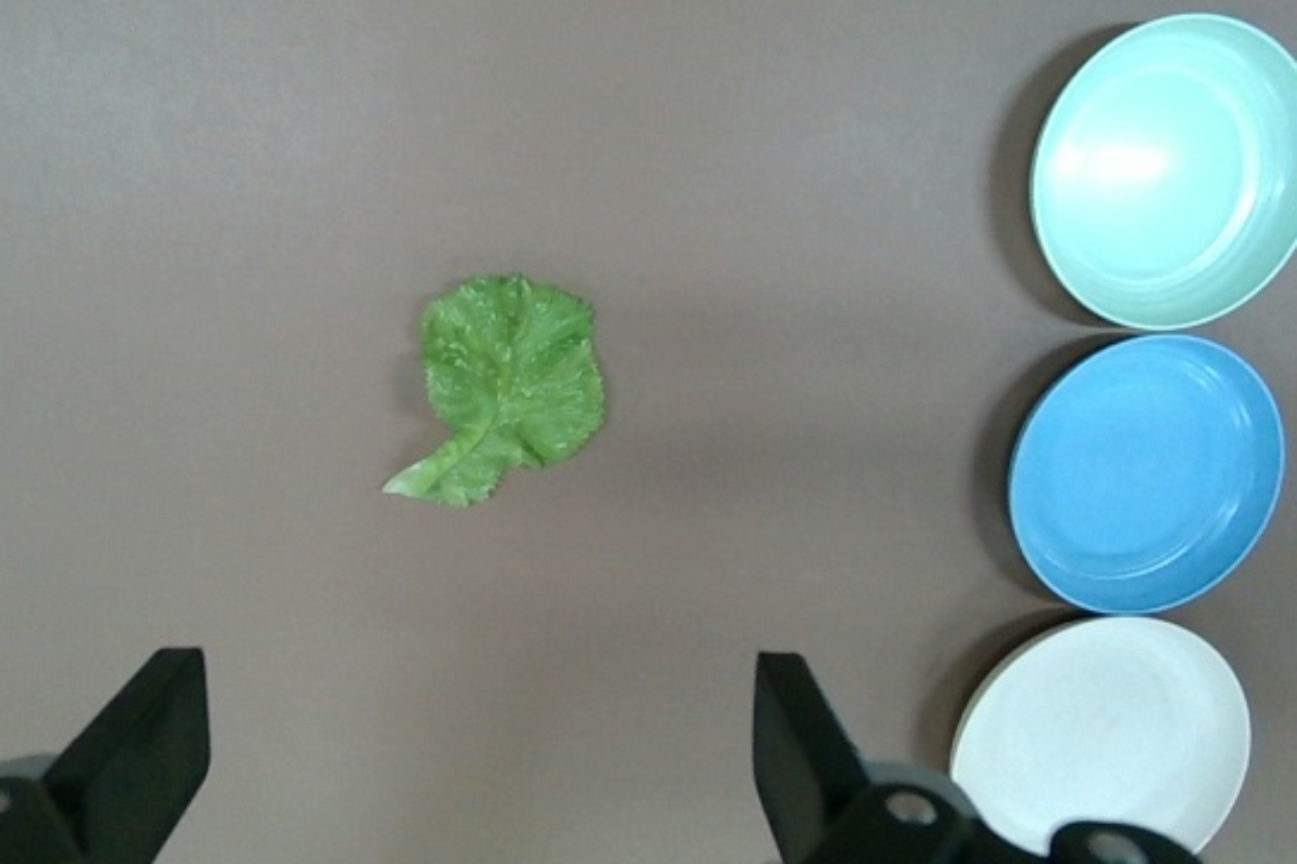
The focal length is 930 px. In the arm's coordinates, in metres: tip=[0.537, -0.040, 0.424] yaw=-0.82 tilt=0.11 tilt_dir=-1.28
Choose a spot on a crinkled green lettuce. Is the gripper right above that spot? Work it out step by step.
Crinkled green lettuce: at (513, 374)
Going straight down, the gripper lands at: (458, 365)
Error right in the image ≈ 0.034 m
Error up in the image ≈ -0.007 m
Image right, in the arm's axes = (cos(yaw), sin(yaw)) = (cos(-0.82), sin(-0.82)) = (0.682, -0.731)
Image up, in the arm's axes = (-sin(yaw), cos(yaw)) = (0.731, 0.682)
Move = error right × image right + error up × image up = 0.034 × (0.682, -0.731) + (-0.007) × (0.731, 0.682) = (0.018, -0.030) m
Target = tip + move = (0.537, -0.040) + (0.018, -0.030) = (0.555, -0.070) m
Length of the move = √(0.018² + (-0.030)²) = 0.035 m
Lined up (within 0.02 m)? 0.035 ≥ 0.02, so no
